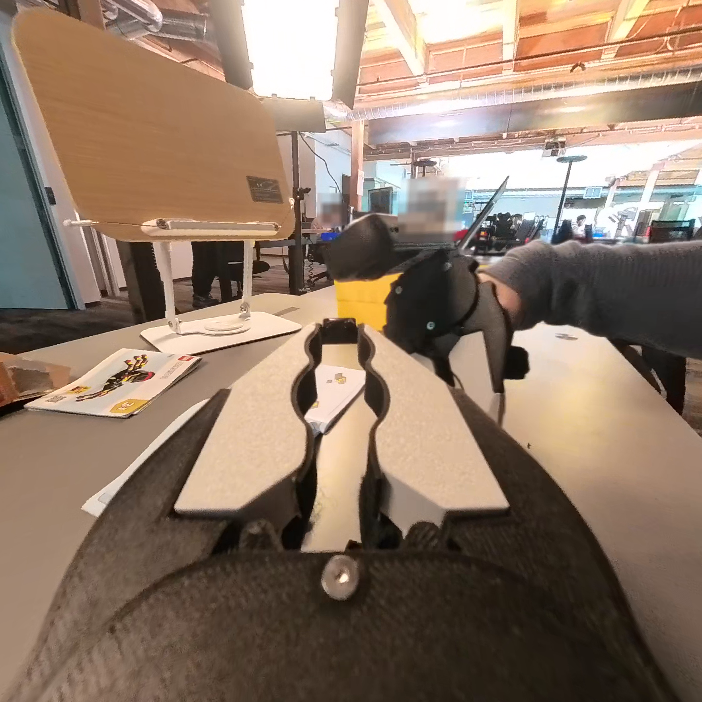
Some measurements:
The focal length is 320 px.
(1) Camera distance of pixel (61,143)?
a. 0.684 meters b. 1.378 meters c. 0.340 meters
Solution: c. 0.340 meters
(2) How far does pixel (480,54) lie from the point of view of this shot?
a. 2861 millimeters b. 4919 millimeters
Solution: b. 4919 millimeters
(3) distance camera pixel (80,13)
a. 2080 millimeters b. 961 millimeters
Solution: a. 2080 millimeters
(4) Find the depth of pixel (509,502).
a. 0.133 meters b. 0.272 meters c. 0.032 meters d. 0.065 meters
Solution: d. 0.065 meters
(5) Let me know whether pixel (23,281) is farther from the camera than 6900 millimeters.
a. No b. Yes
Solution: a. No
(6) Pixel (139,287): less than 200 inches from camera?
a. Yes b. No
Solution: a. Yes
